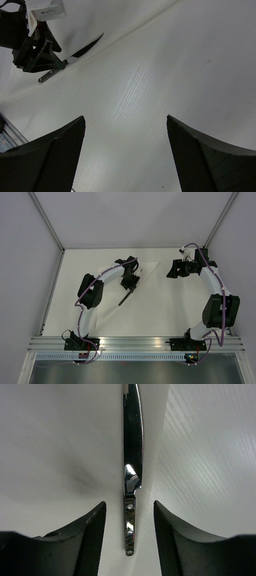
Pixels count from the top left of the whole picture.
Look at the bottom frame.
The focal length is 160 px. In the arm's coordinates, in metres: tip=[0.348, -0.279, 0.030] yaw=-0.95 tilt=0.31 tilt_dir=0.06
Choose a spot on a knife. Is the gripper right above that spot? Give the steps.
Knife: pixel (131, 456)
Spot straight below the gripper: (126, 491)
Gap right in the picture ≈ 0.005 m
Gap up in the picture ≈ 0.040 m
Picture right, in the arm's axes = (cos(yaw), sin(yaw)) = (cos(-0.95), sin(-0.95)) = (0.582, -0.813)
Picture up, in the arm's axes = (-sin(yaw), cos(yaw)) = (0.813, 0.582)
Move = gap right × picture right + gap up × picture up = 0.005 × (0.582, -0.813) + 0.040 × (0.813, 0.582) = (0.035, 0.019) m
Goal = tip + move = (0.348, -0.279) + (0.035, 0.019) = (0.383, -0.260) m
Length of the move = √(0.035² + 0.019²) = 0.040 m
Lined up (within 0.02 m)? 0.040 ≥ 0.02, so no
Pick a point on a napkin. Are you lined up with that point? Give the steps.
Napkin: pixel (60, 444)
Spot straight below the gripper: (126, 491)
Gap right in the picture ≈ -0.051 m
Gap up in the picture ≈ 0.055 m
Picture right, in the arm's axes = (cos(yaw), sin(yaw)) = (cos(-0.95), sin(-0.95)) = (0.582, -0.813)
Picture up, in the arm's axes = (-sin(yaw), cos(yaw)) = (0.813, 0.582)
Move = gap right × picture right + gap up × picture up = -0.051 × (0.582, -0.813) + 0.055 × (0.813, 0.582) = (0.015, 0.073) m
Goal = tip + move = (0.348, -0.279) + (0.015, 0.073) = (0.363, -0.206) m
Length of the move = √(0.015² + 0.073²) = 0.075 m
Lined up (within 0.02 m)? 0.075 ≥ 0.02, so no
